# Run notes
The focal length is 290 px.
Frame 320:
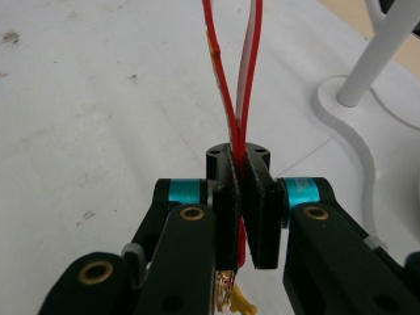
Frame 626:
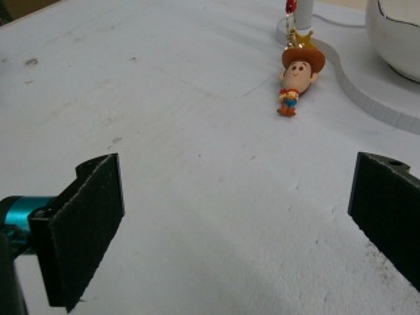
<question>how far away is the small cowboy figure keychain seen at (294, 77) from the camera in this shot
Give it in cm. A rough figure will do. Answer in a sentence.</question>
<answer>From the viewpoint of this photo, the small cowboy figure keychain seen at (294, 77) is 26 centimeters away.</answer>
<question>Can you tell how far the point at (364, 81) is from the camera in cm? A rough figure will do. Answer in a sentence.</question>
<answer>The depth of the point at (364, 81) is 26 centimeters.</answer>
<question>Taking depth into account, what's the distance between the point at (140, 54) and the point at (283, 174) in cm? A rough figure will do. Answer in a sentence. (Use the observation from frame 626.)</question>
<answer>The vector from the point at (140, 54) to the point at (283, 174) has a length of 25 centimeters.</answer>
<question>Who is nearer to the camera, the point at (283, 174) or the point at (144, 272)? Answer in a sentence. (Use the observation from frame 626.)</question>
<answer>For the point at (283, 174) versus the point at (144, 272), closer to the camera is the point at (144, 272).</answer>
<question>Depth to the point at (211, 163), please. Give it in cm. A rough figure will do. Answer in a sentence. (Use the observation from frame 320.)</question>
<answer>The camera depth at the point at (211, 163) is 11 centimeters.</answer>
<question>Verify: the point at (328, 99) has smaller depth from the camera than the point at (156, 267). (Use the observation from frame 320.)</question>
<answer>No</answer>
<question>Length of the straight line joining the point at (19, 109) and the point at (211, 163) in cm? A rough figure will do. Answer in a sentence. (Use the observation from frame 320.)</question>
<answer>A string stretched from the point at (19, 109) to the point at (211, 163) would measure 25 centimeters.</answer>
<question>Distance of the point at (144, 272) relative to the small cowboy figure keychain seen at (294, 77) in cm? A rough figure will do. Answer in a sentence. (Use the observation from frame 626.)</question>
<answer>The small cowboy figure keychain seen at (294, 77) and the point at (144, 272) sit about 20 centimeters from each other.</answer>
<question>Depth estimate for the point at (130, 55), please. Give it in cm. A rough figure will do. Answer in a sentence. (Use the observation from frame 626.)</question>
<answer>The z-distance from the camera to the point at (130, 55) is 37 centimeters.</answer>
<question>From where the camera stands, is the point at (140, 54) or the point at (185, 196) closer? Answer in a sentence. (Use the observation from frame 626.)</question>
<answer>In the comparison between the point at (140, 54) and the point at (185, 196), the closer to the camera is the point at (185, 196).</answer>
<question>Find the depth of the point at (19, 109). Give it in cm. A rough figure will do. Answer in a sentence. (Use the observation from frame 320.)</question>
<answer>The point at (19, 109) is at a depth of 27 centimeters.</answer>
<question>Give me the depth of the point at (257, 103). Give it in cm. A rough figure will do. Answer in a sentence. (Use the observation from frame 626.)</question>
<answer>The camera sees the point at (257, 103) at a depth of 27 centimeters.</answer>
